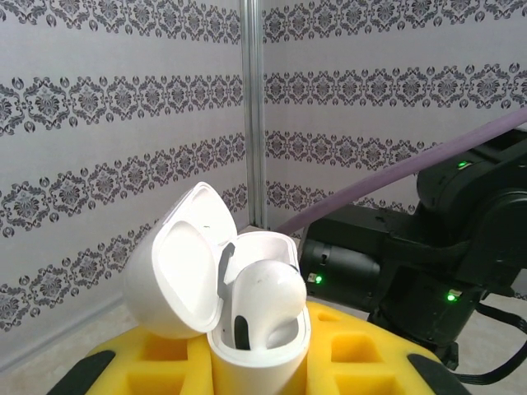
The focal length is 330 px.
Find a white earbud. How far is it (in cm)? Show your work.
Pixel: (269, 292)
Edges: (268, 260), (268, 337)
Apparent size = 337 − 260 = 77 px
Real size ≈ 1.5 cm
Depth = focal length × real size ÷ apparent size = 330 × 1.5 ÷ 77 = 6.4 cm
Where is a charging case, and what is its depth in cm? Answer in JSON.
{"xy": [170, 271], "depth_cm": 6.2}
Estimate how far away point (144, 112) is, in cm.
57.7
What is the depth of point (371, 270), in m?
0.21
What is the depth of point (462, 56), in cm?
53.8
